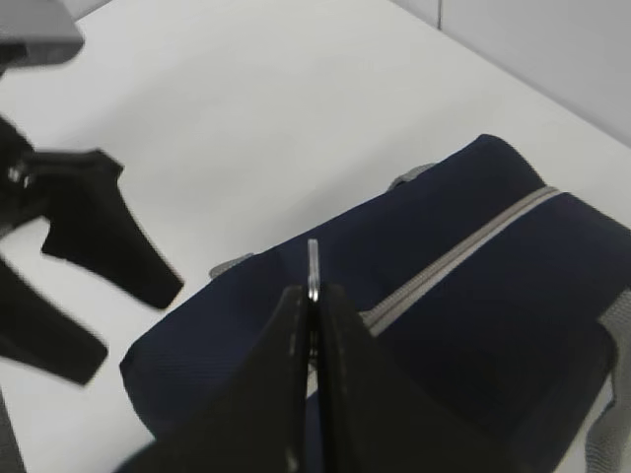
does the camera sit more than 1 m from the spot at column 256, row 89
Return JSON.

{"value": false}

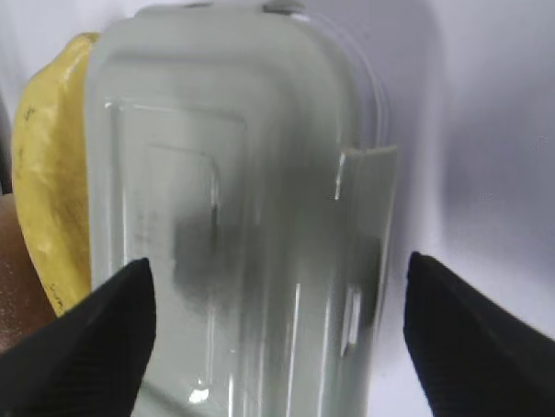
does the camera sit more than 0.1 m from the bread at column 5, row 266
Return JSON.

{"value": true}

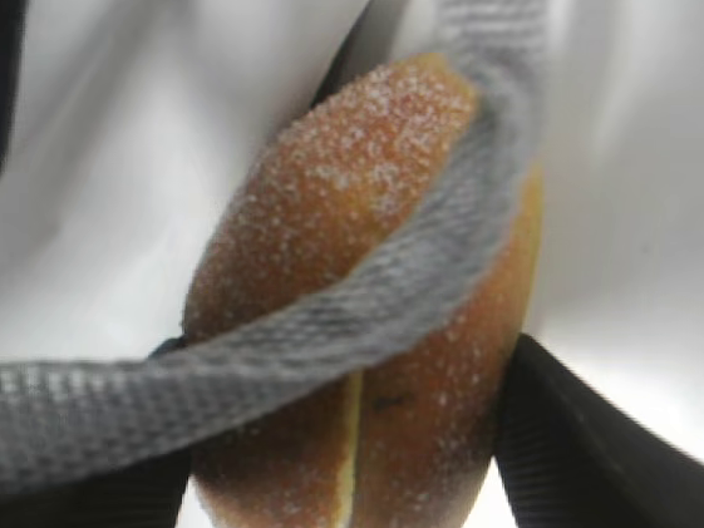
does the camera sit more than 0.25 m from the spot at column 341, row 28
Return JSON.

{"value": false}

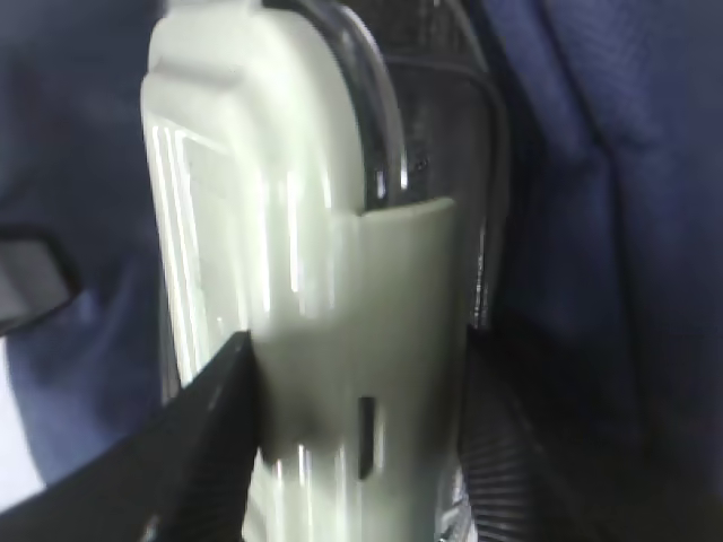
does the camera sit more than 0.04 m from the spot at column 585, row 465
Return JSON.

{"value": true}

